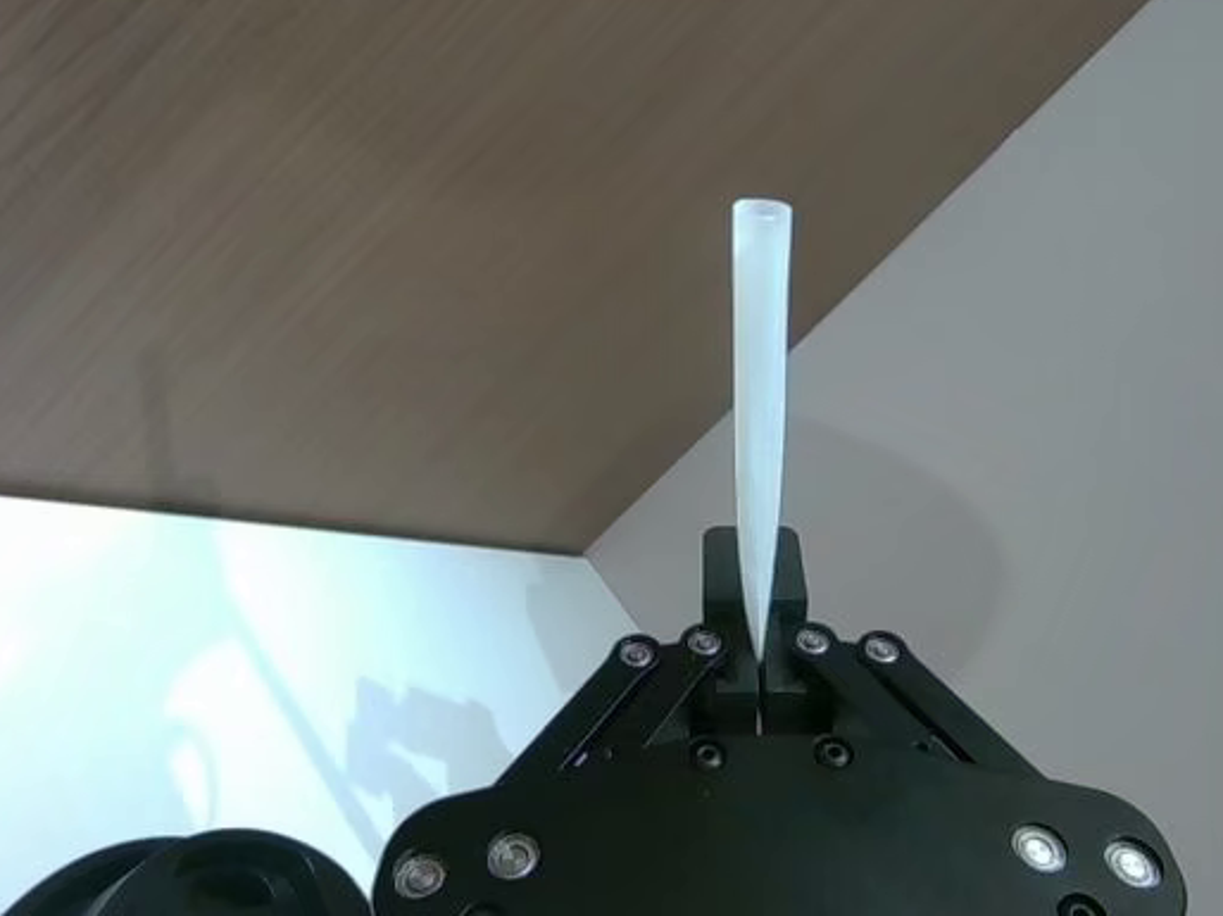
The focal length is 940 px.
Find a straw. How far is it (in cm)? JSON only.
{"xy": [762, 348], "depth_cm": 14.5}
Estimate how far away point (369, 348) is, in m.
0.44
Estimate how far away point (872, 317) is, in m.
0.74
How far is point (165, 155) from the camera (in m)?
0.30
